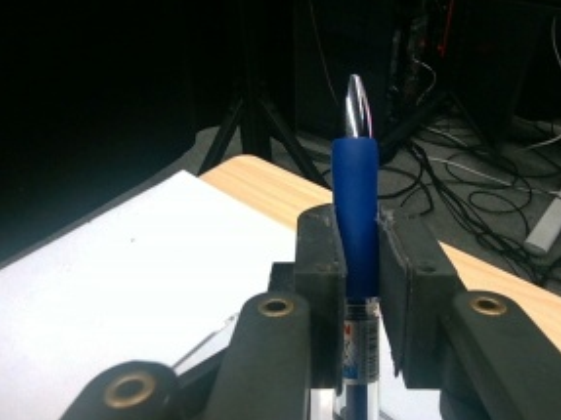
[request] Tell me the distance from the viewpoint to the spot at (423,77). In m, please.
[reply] Approximately 1.702 m.
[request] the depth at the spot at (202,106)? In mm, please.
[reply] Approximately 1529 mm.
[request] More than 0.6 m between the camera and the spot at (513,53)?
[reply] Yes.
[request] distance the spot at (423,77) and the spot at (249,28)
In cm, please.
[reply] Approximately 81.7 cm.
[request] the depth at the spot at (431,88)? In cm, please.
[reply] Approximately 174.3 cm.
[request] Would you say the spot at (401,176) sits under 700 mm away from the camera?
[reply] No.
